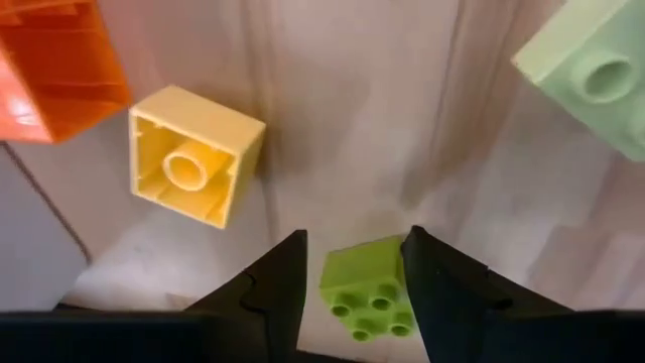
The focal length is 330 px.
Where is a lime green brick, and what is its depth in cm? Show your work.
Location: (368, 292)
Opposite edges: (360, 244), (371, 341)
Apparent span = sqrt((371 - 360)^2 + (341 - 244)^2) = 98 px
Real span: about 3.7 cm
Depth = focal length * real span / apparent span = 330 * 3.7 / 98 = 12.5 cm
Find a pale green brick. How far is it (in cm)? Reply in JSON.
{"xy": [595, 75], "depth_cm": 6.2}
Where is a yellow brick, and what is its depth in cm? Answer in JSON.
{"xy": [194, 156], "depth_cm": 9.2}
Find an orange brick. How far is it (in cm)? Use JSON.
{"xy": [55, 66], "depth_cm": 8.5}
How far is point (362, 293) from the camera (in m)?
0.12
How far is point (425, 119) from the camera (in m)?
0.10
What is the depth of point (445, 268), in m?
0.07
